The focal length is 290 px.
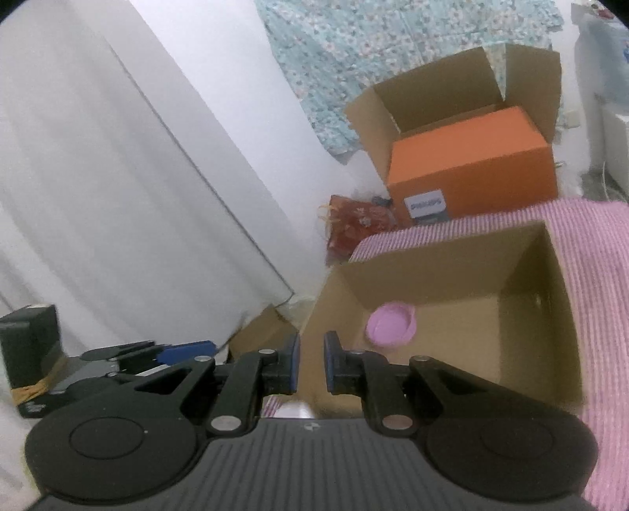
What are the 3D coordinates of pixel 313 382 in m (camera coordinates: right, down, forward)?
(0.002, 0.145, 0.353)

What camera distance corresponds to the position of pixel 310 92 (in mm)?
1281

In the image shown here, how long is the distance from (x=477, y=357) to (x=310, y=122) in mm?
1364

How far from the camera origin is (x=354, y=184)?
157.5cm

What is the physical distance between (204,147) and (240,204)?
28.9 centimetres

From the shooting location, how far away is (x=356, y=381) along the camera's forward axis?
3.66 inches

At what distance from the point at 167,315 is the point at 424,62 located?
1.51m

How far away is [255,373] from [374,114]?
0.83 meters

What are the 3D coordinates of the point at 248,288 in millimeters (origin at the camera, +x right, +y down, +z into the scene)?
(-305, 98, 1376)

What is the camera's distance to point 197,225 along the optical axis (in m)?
1.19

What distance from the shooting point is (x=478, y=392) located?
64 mm

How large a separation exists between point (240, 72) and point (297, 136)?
40.6 cm

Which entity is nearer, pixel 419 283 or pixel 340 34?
pixel 419 283

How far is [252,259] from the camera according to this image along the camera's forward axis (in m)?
1.38

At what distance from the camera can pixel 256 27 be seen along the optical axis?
3.530 ft

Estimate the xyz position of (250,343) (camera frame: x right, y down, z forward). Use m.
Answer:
(-0.287, 0.351, 1.316)

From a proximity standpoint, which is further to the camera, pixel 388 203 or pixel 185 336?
pixel 388 203

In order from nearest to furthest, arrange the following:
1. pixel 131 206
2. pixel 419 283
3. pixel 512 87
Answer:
1. pixel 419 283
2. pixel 512 87
3. pixel 131 206

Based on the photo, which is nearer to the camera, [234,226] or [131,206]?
[131,206]

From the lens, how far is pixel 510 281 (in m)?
0.33

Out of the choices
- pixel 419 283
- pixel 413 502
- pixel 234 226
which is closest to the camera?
pixel 413 502

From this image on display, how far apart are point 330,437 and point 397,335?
1.232ft

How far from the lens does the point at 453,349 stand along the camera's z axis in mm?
339
